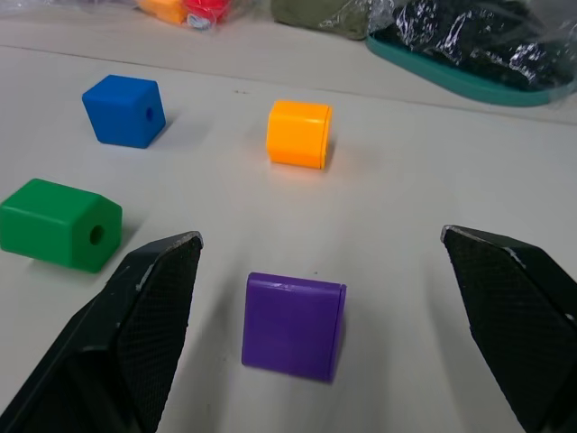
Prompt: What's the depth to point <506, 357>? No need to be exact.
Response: 3in

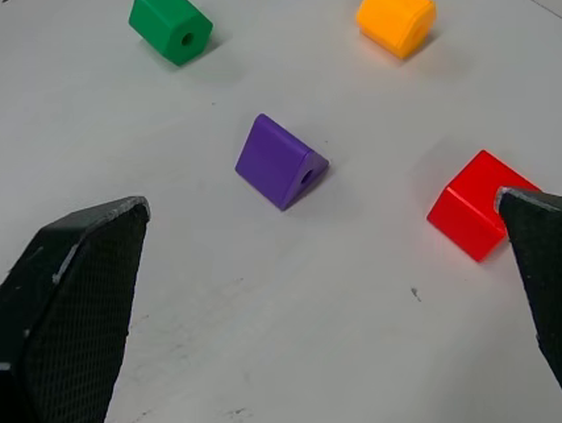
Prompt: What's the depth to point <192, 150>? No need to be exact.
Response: 9in

